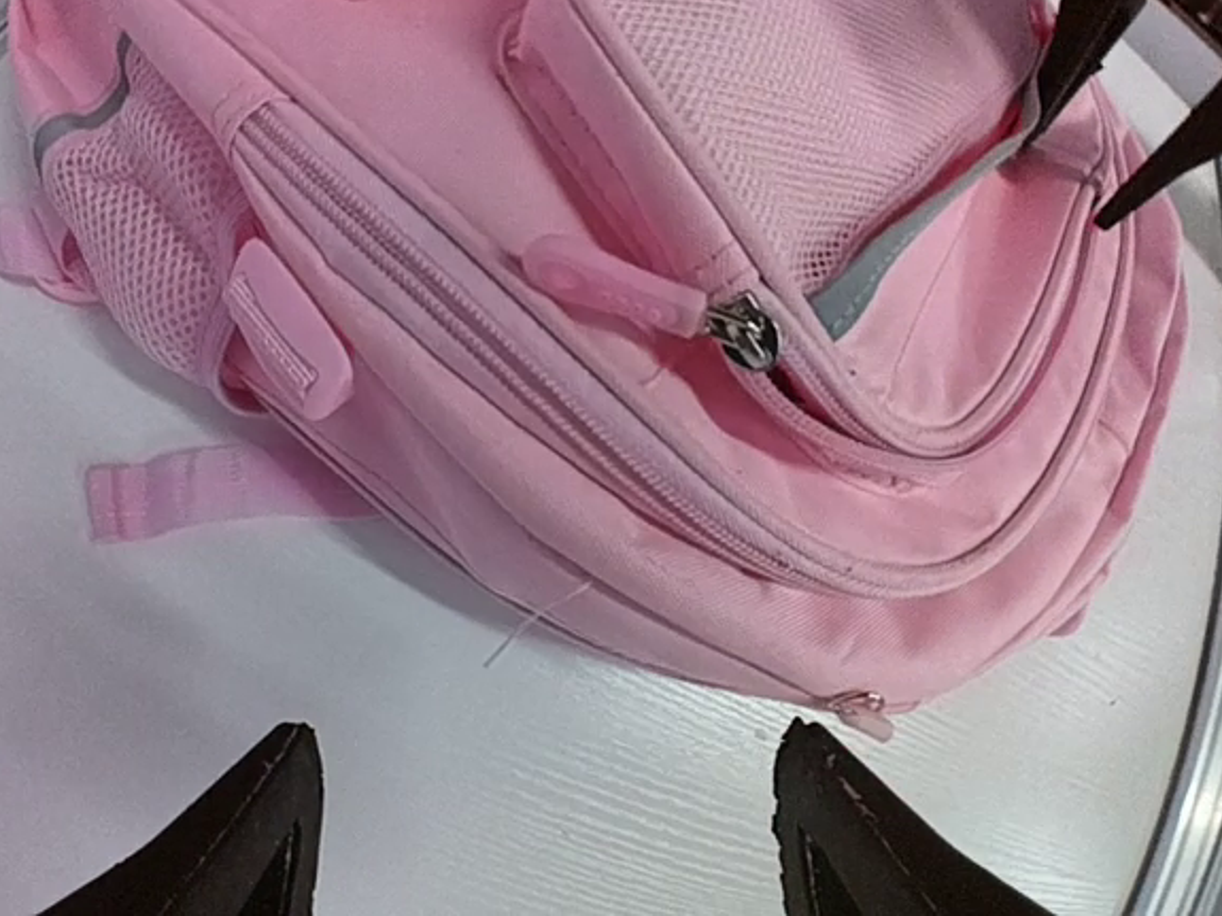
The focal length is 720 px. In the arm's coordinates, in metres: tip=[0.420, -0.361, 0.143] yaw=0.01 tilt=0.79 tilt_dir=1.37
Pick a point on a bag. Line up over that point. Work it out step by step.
Bag: at (534, 321)
Spot straight below the gripper: (473, 682)
Error right in the image ~ -0.002 m
Error up in the image ~ 0.069 m
Image right, in the arm's axes = (cos(yaw), sin(yaw)) = (cos(0.01), sin(0.01)) = (1.000, 0.010)
Image up, in the arm's axes = (-sin(yaw), cos(yaw)) = (-0.010, 1.000)
Move = error right * image right + error up * image up = -0.002 * (1.000, 0.010) + 0.069 * (-0.010, 1.000) = (-0.003, 0.069) m
New position = tip + move = (0.420, -0.361) + (-0.003, 0.069) = (0.417, -0.292) m
Length of the move = sqrt((-0.003)**2 + 0.069**2) = 0.069 m
Lined up before the move (within 0.02 m)? 0.069 >= 0.02, so no
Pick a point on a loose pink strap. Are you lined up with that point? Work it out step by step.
Loose pink strap: at (194, 492)
Spot straight below the gripper: (473, 682)
Error right in the image ~ -0.095 m
Error up in the image ~ 0.057 m
Image right, in the arm's axes = (cos(yaw), sin(yaw)) = (cos(0.01), sin(0.01)) = (1.000, 0.010)
Image up, in the arm's axes = (-sin(yaw), cos(yaw)) = (-0.010, 1.000)
Move = error right * image right + error up * image up = -0.095 * (1.000, 0.010) + 0.057 * (-0.010, 1.000) = (-0.096, 0.056) m
New position = tip + move = (0.420, -0.361) + (-0.096, 0.056) = (0.324, -0.305) m
Length of the move = sqrt((-0.096)**2 + 0.056**2) = 0.111 m
Lined up (within 0.02 m)? 0.111 >= 0.02, so no
